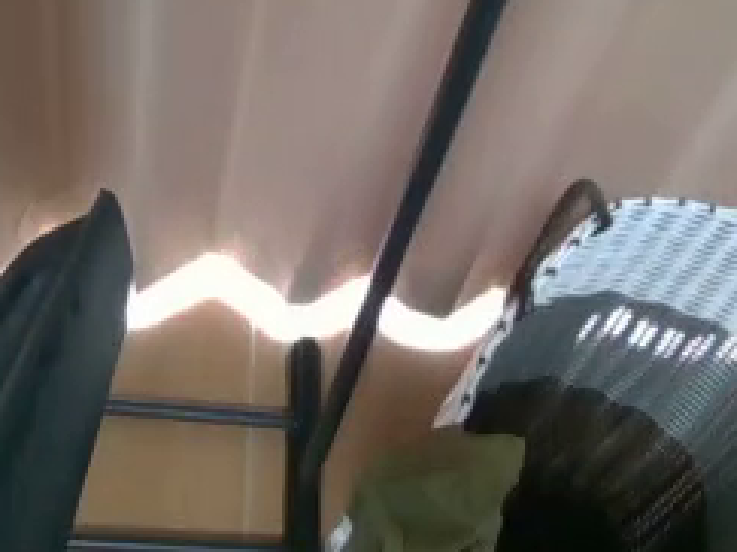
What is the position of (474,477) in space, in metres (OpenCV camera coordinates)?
(0.073, 0.135, 0.653)

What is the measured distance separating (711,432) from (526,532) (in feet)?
0.790

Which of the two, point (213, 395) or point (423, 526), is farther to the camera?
point (213, 395)

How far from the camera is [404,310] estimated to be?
1.229 m

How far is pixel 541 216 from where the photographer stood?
1.076 meters

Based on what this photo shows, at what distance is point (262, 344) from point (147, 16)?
455mm

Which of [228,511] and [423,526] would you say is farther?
[228,511]

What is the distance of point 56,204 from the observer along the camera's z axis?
1.063 m

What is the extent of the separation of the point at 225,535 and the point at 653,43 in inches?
26.07

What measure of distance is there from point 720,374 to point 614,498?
9.10 inches

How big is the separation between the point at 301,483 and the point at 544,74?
0.511 m

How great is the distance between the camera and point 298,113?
37.10 inches

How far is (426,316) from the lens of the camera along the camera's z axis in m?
1.234

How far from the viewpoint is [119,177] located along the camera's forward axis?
1023mm

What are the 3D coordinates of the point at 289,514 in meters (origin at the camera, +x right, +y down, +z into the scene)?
(-0.082, 0.261, 1.078)

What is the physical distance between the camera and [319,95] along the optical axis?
923 mm

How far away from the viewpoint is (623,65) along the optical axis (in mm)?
895

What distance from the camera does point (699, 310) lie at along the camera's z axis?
0.928 metres

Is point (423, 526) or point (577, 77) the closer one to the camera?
point (423, 526)

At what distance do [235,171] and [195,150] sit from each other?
0.046m

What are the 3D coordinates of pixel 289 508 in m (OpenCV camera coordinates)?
(-0.082, 0.255, 1.081)
